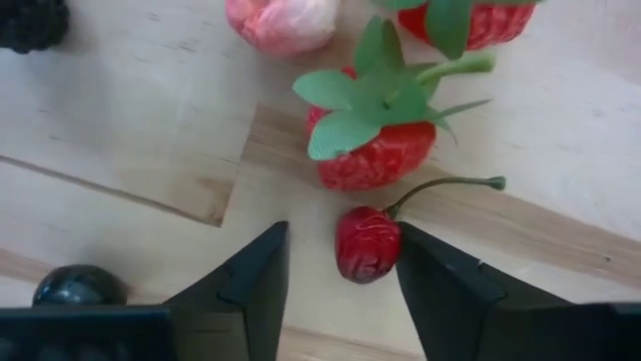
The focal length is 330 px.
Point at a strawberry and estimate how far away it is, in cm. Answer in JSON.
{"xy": [377, 150], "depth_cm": 6.9}
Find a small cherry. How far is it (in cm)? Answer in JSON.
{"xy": [367, 244], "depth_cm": 9.6}
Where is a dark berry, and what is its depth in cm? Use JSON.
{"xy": [80, 286], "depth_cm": 10.0}
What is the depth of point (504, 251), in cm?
11.6
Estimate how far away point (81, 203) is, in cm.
10.6
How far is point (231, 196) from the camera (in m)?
0.106
